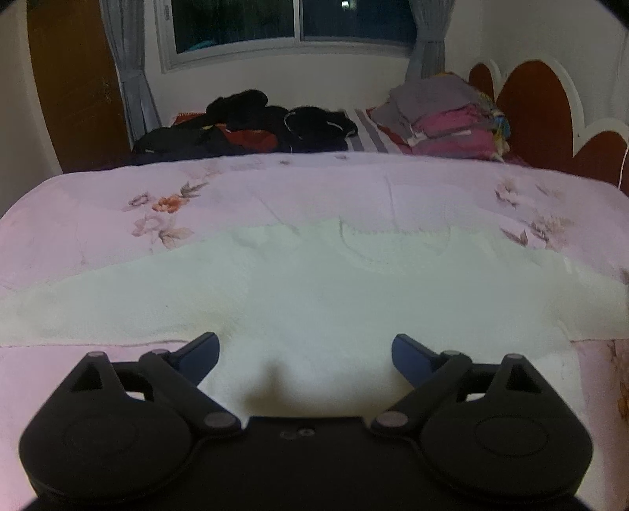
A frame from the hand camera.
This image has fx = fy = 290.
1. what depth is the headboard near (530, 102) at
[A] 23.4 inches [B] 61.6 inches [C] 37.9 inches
[C] 37.9 inches
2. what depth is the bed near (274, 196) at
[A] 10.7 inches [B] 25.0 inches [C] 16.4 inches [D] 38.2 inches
[C] 16.4 inches
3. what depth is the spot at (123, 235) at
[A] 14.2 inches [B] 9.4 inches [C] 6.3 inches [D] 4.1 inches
[A] 14.2 inches
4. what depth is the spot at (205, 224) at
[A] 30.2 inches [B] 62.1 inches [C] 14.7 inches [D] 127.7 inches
[C] 14.7 inches
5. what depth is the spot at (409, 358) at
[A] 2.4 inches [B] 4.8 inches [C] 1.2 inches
[B] 4.8 inches
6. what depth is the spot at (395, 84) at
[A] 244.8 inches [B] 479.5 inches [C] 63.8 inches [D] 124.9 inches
[C] 63.8 inches
